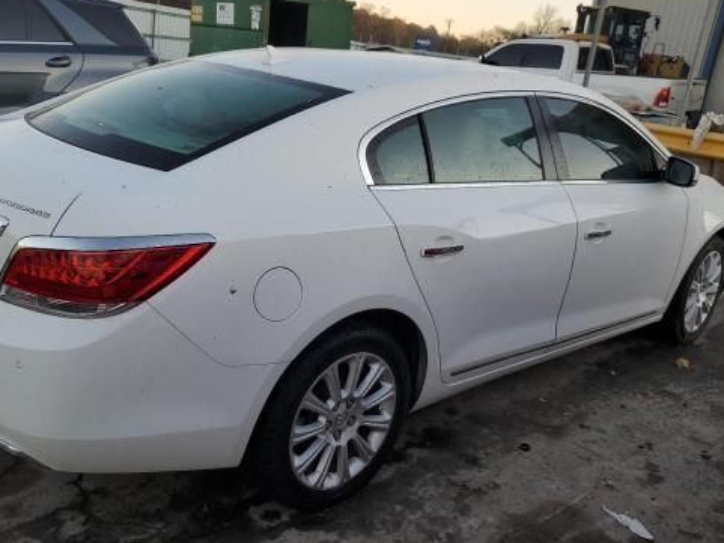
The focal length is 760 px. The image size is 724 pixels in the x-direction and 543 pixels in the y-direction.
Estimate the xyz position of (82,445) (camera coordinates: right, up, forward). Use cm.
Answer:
(-79, -49, 212)

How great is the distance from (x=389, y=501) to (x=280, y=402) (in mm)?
730

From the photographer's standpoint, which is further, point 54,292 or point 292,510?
point 292,510

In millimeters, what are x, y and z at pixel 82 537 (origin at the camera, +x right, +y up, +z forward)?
(-921, -877, 2475)

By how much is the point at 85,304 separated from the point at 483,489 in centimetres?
177

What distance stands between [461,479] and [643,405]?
1418 mm

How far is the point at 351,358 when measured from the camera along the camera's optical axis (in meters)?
2.64

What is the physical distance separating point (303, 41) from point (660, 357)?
14.3 meters

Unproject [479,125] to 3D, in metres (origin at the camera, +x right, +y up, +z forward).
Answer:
(0.48, 0.60, 3.17)

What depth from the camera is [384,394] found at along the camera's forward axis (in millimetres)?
2825

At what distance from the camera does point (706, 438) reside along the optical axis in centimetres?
376

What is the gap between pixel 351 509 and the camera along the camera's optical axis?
9.25ft

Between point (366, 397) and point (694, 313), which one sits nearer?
point (366, 397)

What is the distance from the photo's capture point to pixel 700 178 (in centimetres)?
461

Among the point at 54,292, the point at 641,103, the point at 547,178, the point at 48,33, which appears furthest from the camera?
the point at 641,103

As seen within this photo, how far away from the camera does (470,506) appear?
2.94m

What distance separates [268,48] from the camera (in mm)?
3489

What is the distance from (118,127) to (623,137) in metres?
2.55

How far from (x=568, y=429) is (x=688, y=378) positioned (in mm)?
1222

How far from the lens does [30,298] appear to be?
2.10m

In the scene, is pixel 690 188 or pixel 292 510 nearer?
pixel 292 510

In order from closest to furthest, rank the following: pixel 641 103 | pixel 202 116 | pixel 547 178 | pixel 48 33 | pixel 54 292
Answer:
pixel 54 292, pixel 202 116, pixel 547 178, pixel 48 33, pixel 641 103

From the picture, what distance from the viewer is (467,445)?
338 cm
